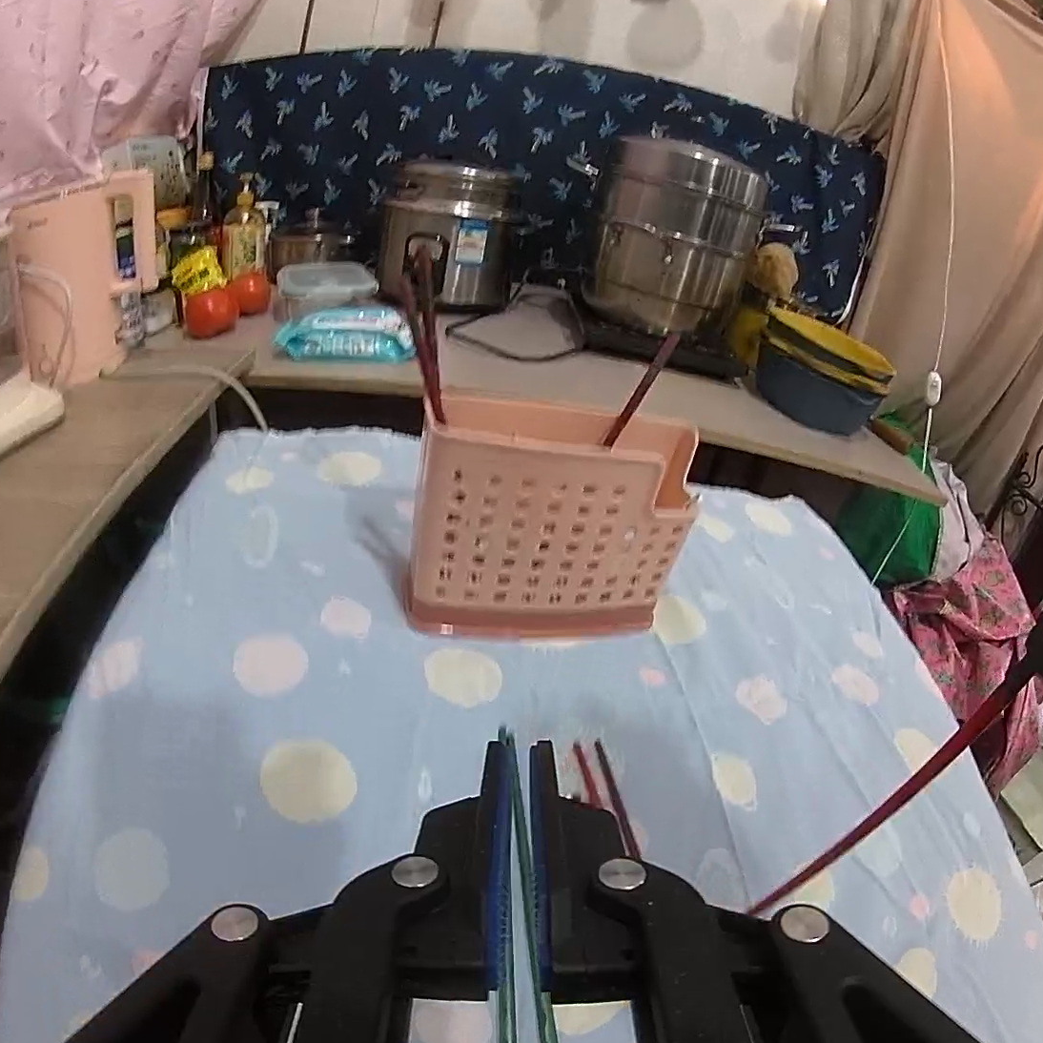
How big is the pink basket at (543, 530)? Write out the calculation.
Real size ≈ 15.9 cm
Edge pixels: (543, 637), (566, 406)
Size in the image = √((566 - 543)² + (637 - 406)²) = 232 px
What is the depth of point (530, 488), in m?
0.332
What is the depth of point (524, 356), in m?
0.777
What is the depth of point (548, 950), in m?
0.068
